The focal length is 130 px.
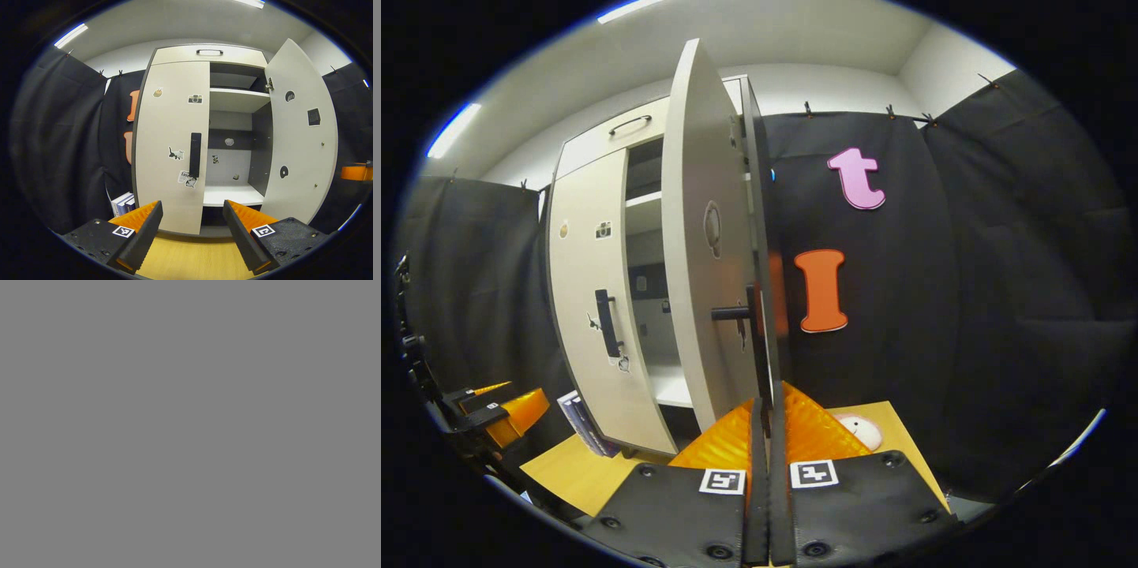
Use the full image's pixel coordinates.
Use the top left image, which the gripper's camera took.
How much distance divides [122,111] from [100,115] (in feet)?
0.91

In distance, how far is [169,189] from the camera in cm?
40.4

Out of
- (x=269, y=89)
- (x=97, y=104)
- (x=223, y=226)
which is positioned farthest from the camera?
(x=97, y=104)

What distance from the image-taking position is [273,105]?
1.166 feet

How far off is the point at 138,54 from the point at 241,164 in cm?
155.8

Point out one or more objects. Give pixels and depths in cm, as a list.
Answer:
- dark vertical handle (195, 154): 36.0 cm
- shelves (231, 194): 47.5 cm
- shoe cabinet (179, 54): 43.2 cm

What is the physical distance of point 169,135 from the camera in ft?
1.35

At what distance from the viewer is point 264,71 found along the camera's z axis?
1.239 feet

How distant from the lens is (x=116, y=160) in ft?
3.08

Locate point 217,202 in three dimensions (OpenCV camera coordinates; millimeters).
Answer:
(115, 268, 405)

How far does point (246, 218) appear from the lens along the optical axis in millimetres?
86

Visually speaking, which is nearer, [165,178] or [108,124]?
[165,178]

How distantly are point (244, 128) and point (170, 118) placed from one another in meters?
0.46

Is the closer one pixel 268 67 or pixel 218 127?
pixel 268 67

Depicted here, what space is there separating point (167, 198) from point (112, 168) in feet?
2.62

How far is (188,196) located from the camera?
393mm

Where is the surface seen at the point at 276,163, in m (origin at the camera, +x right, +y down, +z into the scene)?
(0.301, 0.090, 0.333)

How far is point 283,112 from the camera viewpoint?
289 millimetres
